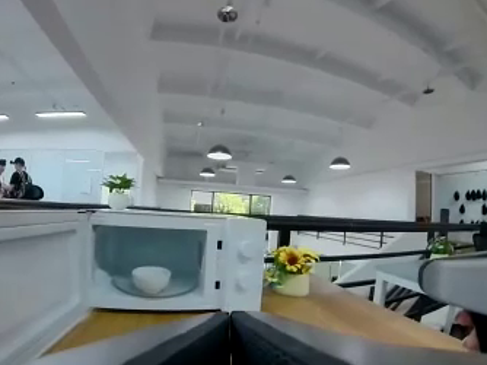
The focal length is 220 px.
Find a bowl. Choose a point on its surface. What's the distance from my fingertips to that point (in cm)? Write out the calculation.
Where the fingertips would meet: pixel (241, 310), depth ≈ 11.0 cm
Bowl: pixel (152, 278), depth ≈ 52.3 cm
Ahead = object depth − fingertip depth = 52.3 − 11.0 = 41.3 cm
Right of the fingertips ≈ -19.3 cm
Down from the fingertips ≈ 12.0 cm
Total distance = √(ahead² + right² + down²) = √(41.3² + (-19.3)² + 12.0²) = 47.1 cm
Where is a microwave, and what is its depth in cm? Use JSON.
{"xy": [184, 266], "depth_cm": 74.0}
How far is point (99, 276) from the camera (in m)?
0.560
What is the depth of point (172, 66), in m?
3.693
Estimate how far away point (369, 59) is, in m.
2.958
